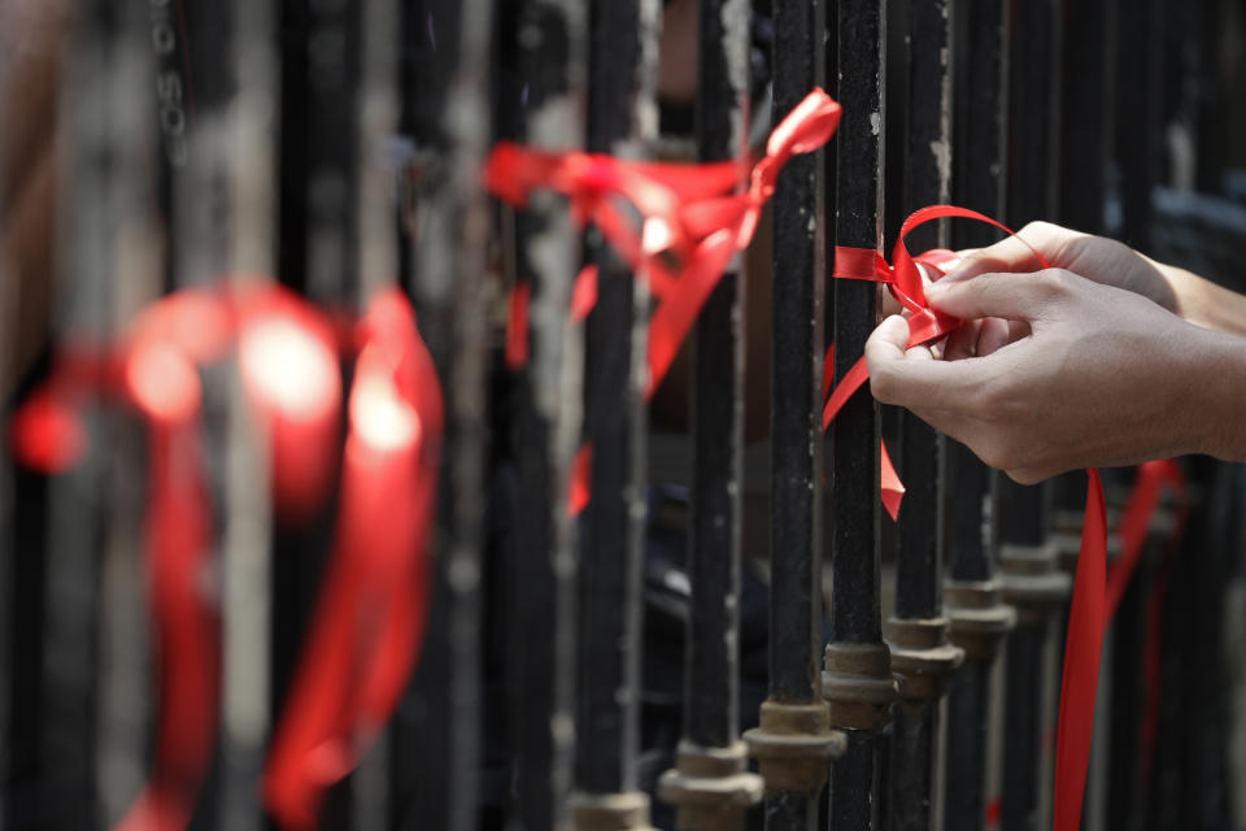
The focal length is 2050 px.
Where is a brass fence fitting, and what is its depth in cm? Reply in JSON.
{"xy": [794, 745], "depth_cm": 99.0}
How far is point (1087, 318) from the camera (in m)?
0.96
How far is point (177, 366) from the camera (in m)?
1.27
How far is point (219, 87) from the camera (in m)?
0.93
